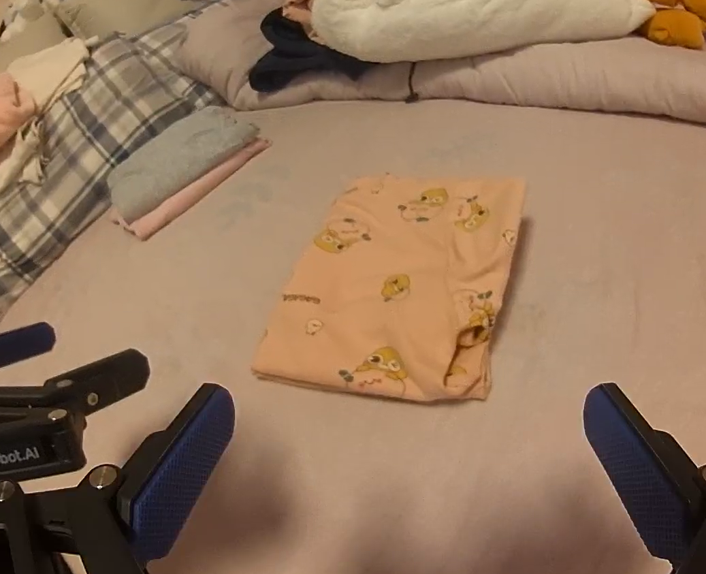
| deeper object, the point at <121, 457> vs the point at <344, 440> | the point at <121, 457> |
| estimated depth of the point at <274, 115> | 0.745 m |
| the point at <679, 479> observed depth | 0.057 m |
| range to the point at <557, 108> | 0.484 m |
| nearer the camera, the point at <322, 551> or the point at <374, 36> | the point at <322, 551> |
